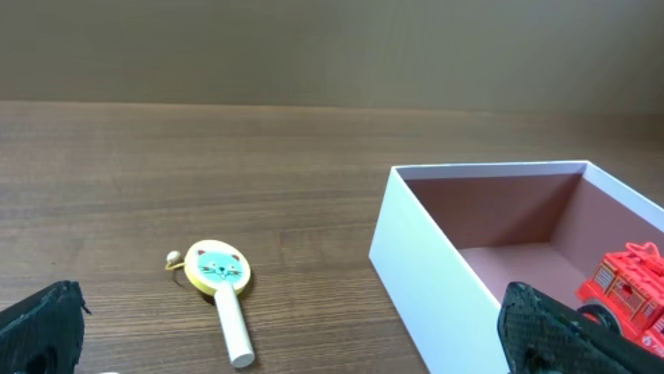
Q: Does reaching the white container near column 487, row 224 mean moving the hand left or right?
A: Right
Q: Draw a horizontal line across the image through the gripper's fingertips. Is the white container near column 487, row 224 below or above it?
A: Above
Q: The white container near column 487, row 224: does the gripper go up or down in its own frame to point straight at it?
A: Down
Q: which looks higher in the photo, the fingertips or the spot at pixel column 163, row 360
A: The fingertips
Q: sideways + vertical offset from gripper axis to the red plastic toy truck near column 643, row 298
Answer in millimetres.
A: Right: 221 mm, then down: 133 mm
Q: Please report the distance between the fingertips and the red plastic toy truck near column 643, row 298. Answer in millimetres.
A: 291 mm
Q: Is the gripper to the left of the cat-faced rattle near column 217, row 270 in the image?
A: No
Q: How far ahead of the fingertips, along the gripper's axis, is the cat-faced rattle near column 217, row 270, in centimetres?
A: 17.1 cm
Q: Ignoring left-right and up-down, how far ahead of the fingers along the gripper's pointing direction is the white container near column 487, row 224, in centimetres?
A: 24.2 cm
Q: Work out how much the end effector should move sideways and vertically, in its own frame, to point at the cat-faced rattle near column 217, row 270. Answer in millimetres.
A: Left: 56 mm, then down: 143 mm
